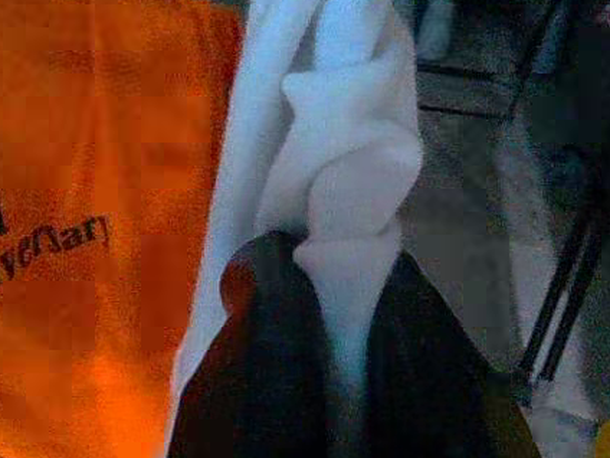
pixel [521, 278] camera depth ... 96.2cm.
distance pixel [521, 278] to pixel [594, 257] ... 31.6cm.
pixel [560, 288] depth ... 69.2cm.
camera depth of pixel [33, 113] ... 21.5cm.
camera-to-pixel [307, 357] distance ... 6.4cm.
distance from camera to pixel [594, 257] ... 65.2cm.
